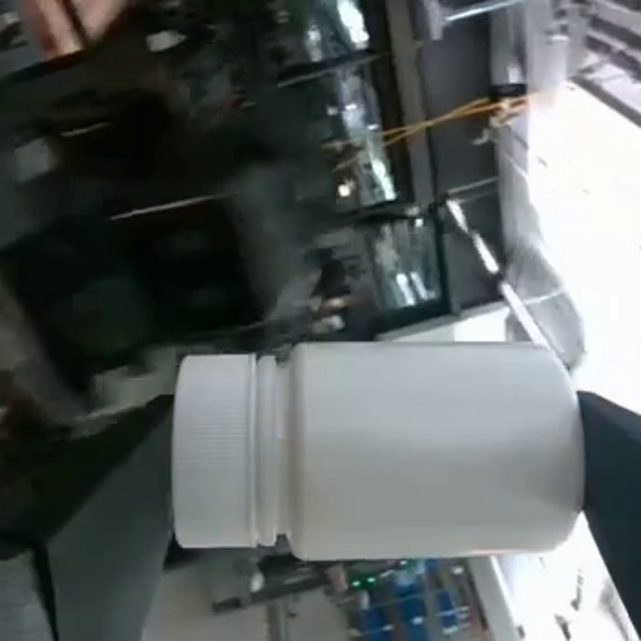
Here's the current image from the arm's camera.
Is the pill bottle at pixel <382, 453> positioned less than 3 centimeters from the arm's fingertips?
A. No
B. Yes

B. Yes

